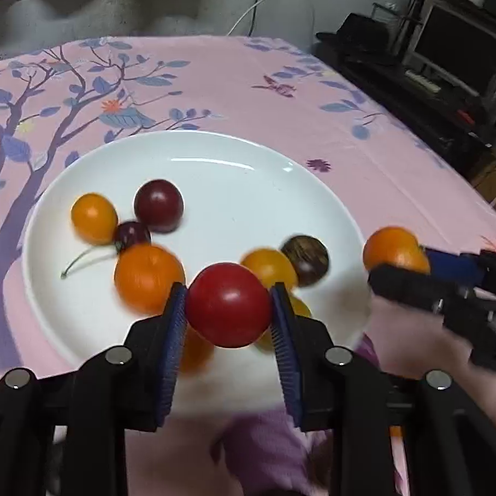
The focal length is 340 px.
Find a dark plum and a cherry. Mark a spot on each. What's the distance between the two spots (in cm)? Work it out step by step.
Dark plum: pixel (158, 205), depth ≈ 24.4 cm
Cherry: pixel (132, 234), depth ≈ 22.6 cm
Offset in the image plane ≈ 2.5 cm
Depth offset = 24.4 − 22.6 = 1.8 cm
Total distance = √(offset in the image plane² + depth offset²) = √(2.5² + 1.8²) = 3.1 cm
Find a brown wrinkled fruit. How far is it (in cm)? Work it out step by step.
Pixel: (306, 260)
Edges: (296, 235), (319, 281)
Size in the image = √((319 − 296)² + (281 − 235)²) = 51 px
True size ≈ 4.0 cm
Depth = focal length × true size ÷ size in the image = 340 × 4.0 ÷ 51 = 26.7 cm
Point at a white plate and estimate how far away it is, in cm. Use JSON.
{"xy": [232, 173], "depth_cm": 32.4}
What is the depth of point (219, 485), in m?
0.15
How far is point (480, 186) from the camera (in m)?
1.00
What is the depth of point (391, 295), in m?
0.14
